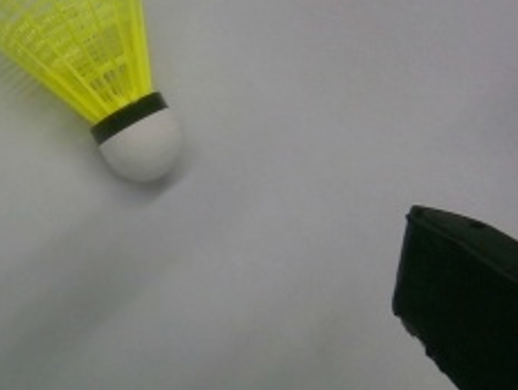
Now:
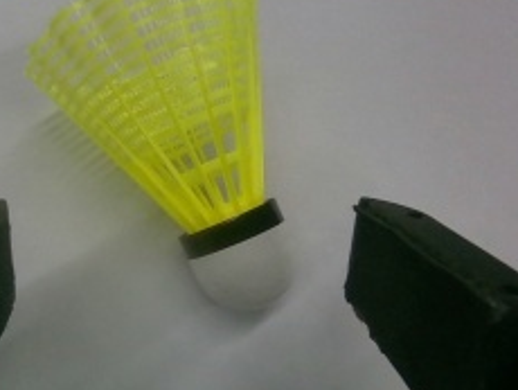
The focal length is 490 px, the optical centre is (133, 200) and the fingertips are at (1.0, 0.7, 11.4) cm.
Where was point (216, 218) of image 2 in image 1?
[113, 108]
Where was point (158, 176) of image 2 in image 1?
[67, 82]
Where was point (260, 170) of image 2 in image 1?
[146, 69]
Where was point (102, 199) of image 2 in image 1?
[28, 111]
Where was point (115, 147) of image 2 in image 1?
[31, 62]
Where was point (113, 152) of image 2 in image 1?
[30, 66]
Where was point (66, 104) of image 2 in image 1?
out of view
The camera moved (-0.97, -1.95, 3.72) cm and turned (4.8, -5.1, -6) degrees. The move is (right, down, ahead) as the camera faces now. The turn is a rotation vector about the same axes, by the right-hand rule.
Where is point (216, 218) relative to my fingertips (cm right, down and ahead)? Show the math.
Same point in image 1: (113, 108)
Lens distortion: small
Corrected for the turn = (113, 108) rotated by (-4.8, 5.1, 6) degrees = (164, 151)
Shift in y = 151 − 218 = -67 px
Pixels from centre = 151 − 200 = -49 px
Depth = (focal length × move down − pixels from centre × move ahead) / shift = (490 × (-1.95) − (-49) × 3.72) / (-67) = (-955.5 − (-182.28)) / (-67) = -773.22 / (-67) = 11.5 cm
Right of the camera = (x − centre x) × depth / focal length = (216 − 133) × 11.5 / 490 = 1.9 cm
Down from the camera = (y − centre y) × depth / focal length = (218 − 200) × 11.5 / 490 = 0.4 cm
From the fingertips = (right, down, depth) − fingertips = (1.9, 0.4, 11.5) − (1.0, 0.7, 11.4) = (0.9, -0.3, 0.1) cm
Would closing now pinch that exact spot? yes
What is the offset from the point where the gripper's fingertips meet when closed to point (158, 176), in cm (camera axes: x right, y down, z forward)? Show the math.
Same point in image 1: (67, 82)
Lens distortion: small
Corrected for the turn = (67, 82) rotated by (-4.8, 5.1, 6) degrees = (122, 121)
Shift in y = 121 − 176 = -55 px
Pixels from centre = 121 − 200 = -79 px
Depth = (focal length × move down − pixels from centre × move ahead) / shift = (490 × (-1.95) − (-79) × 3.72) / (-55) = (-955.5 − (-293.88)) / (-55) = -661.62 / (-55) = 12.0 cm
Right of the camera = (x − centre x) × depth / focal length = (158 − 133) × 12.0 / 490 = 0.6 cm
Down from the camera = (y − centre y) × depth / focal length = (176 − 200) × 12.0 / 490 = -0.6 cm
From the fingertips = (right, down, depth) − fingertips = (0.6, -0.6, 12.0) − (1.0, 0.7, 11.4) = (-0.4, -1.3, 0.6) cm
Would closing now pinch that exact spot? maybe
